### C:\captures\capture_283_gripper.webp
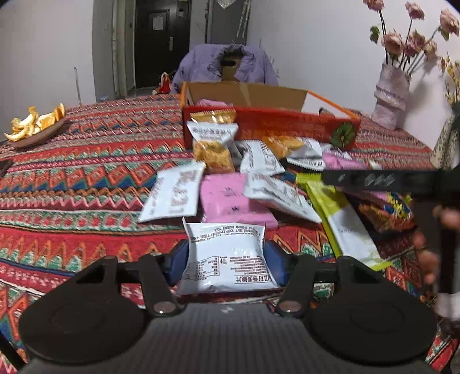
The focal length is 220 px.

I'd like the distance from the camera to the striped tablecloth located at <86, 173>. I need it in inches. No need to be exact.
Depth: 10 in.
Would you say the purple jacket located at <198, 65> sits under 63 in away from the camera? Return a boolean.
True
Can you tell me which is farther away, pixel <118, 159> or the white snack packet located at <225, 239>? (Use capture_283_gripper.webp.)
It would be pixel <118, 159>.
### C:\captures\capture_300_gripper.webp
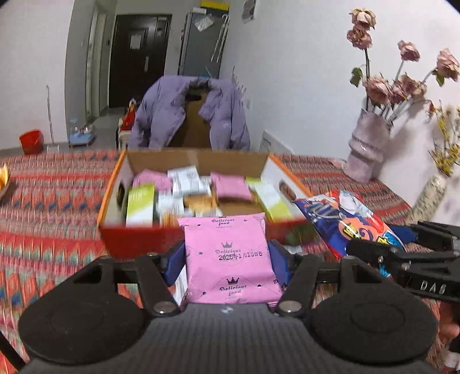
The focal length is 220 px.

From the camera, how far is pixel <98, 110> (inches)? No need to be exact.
About 130 in.
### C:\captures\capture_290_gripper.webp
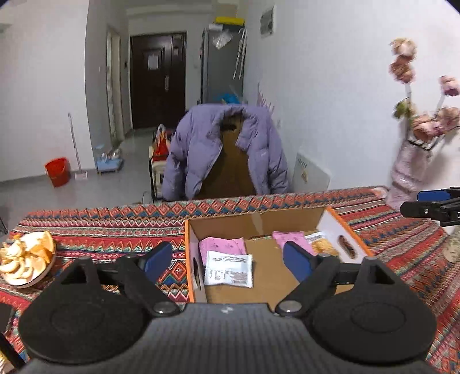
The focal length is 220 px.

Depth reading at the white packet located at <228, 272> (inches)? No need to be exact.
14 in.
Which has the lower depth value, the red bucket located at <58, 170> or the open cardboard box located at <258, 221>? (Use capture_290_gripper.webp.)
That's the open cardboard box.
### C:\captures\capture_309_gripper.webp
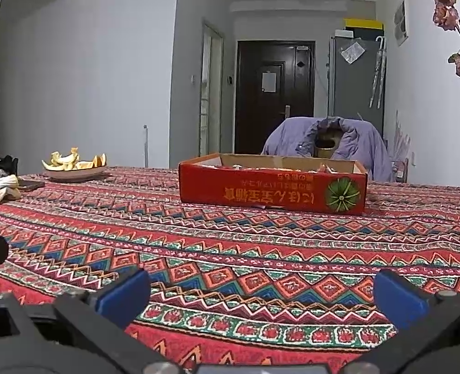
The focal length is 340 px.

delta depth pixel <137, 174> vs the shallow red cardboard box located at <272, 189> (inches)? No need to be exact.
14 in farther.
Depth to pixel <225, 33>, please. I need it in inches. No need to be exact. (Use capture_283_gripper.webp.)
93 in or so.
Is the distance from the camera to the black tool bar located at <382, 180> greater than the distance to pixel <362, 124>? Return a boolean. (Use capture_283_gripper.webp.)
False
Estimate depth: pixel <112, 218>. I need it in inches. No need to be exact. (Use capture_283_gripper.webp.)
Around 8 in.
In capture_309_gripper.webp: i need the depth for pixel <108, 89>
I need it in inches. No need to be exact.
128 in.
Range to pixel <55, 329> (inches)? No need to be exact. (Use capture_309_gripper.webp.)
I'd estimate 3 in.
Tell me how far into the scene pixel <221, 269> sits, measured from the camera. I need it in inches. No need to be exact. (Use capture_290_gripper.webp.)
Roughly 14 in from the viewpoint.
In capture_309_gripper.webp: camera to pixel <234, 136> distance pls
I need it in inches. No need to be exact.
I'd estimate 209 in.
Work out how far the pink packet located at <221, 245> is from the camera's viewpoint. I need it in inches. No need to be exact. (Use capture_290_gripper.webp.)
Around 17 in.
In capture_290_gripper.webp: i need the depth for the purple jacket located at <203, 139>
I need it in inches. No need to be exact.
I'd estimate 44 in.
